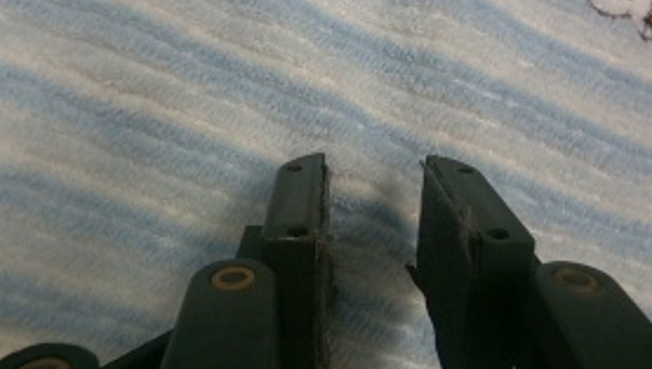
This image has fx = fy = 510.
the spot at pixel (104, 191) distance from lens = 12.2 cm
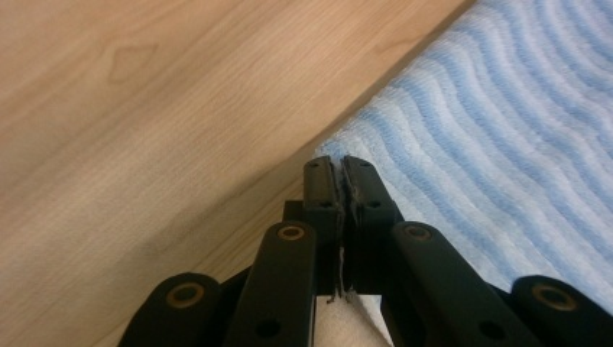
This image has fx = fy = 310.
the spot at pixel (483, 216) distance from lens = 11.5 cm
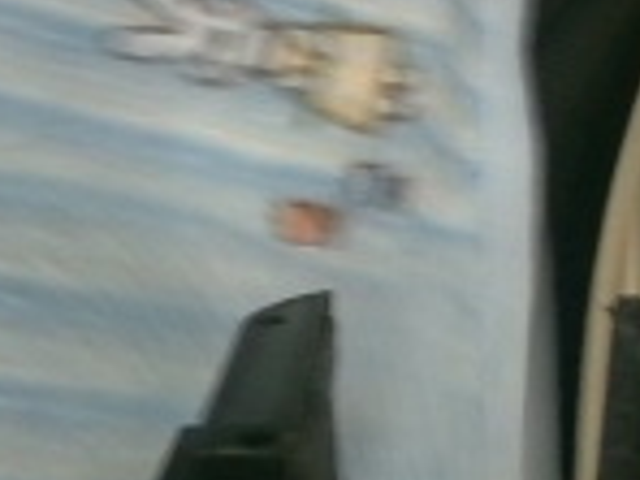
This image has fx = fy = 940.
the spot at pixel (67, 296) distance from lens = 19.0 cm
